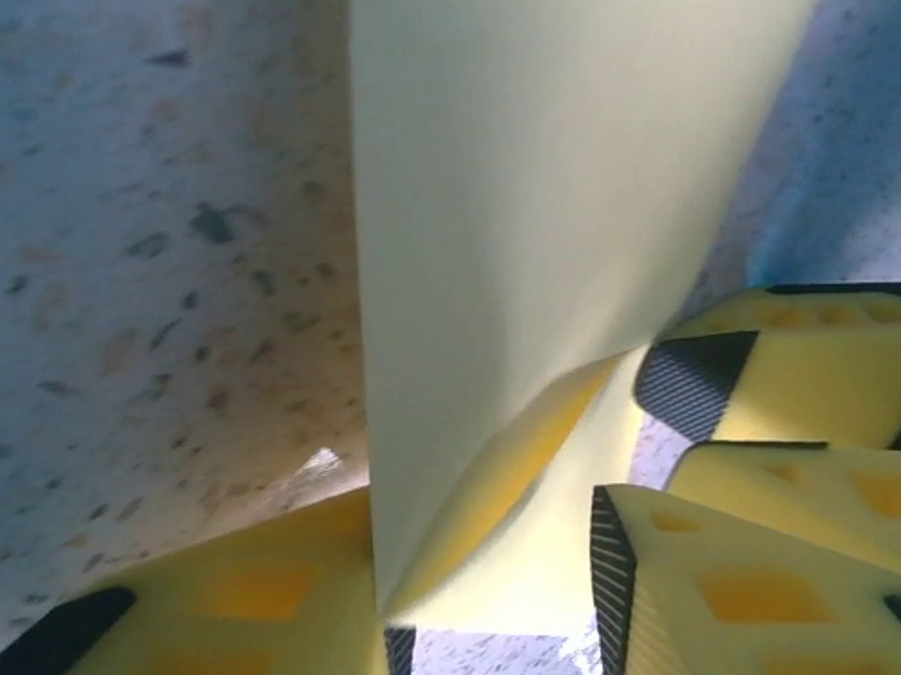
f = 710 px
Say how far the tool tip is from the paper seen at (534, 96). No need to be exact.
5 cm

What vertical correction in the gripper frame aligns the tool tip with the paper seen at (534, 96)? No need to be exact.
up by 5 cm

